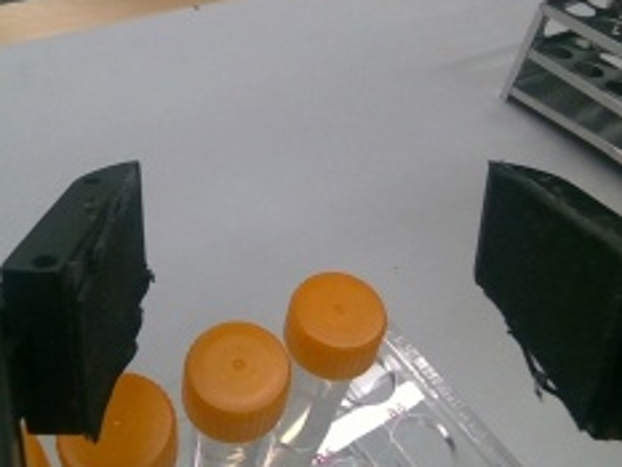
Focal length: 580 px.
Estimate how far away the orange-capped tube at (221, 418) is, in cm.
10.8
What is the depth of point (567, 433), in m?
0.235
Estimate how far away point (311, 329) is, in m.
0.119
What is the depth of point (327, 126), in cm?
37.0
